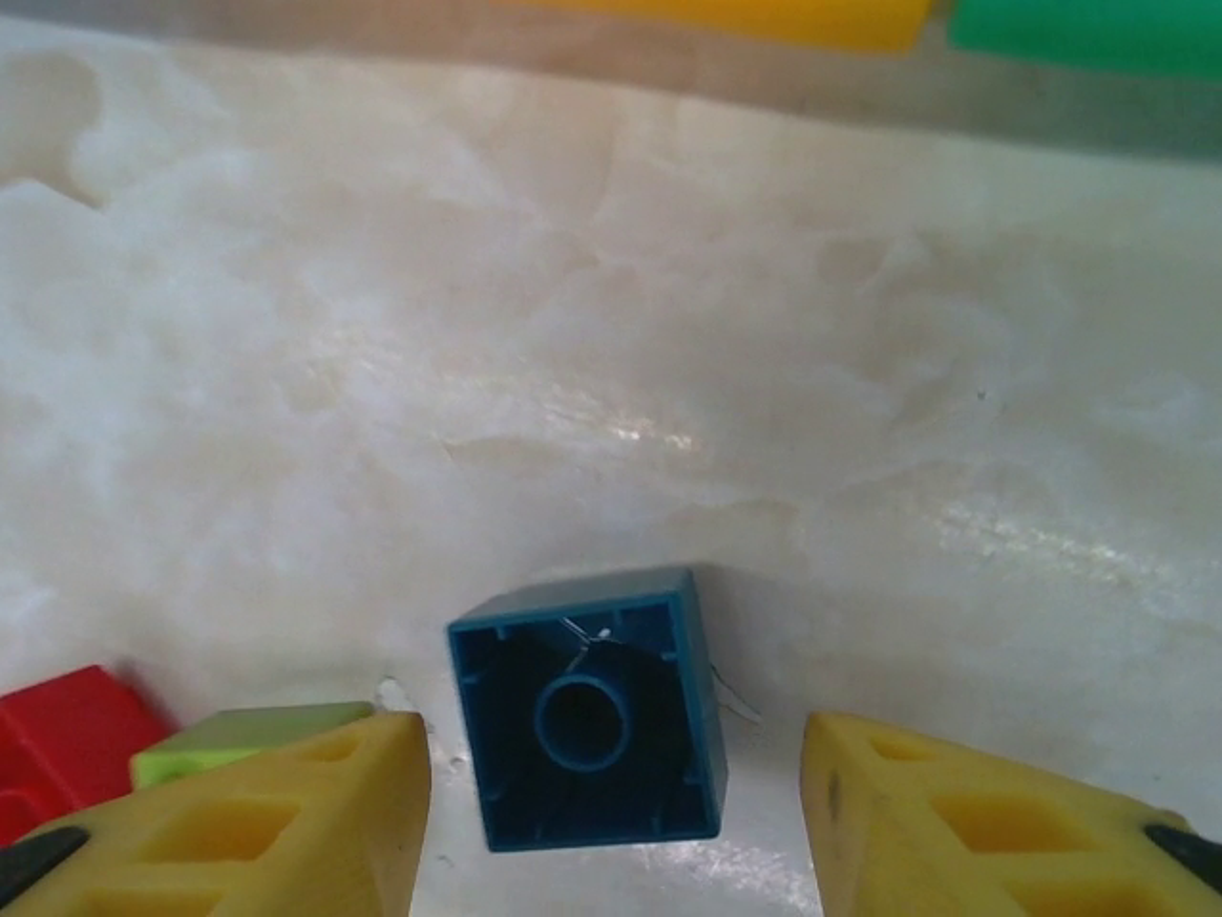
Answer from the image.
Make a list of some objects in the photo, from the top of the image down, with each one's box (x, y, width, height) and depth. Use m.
dark blue plastic block: [449, 567, 278, 285]; 0.104 m
red plastic block: [0, 667, 174, 177]; 0.120 m
lime green block: [130, 701, 244, 88]; 0.121 m

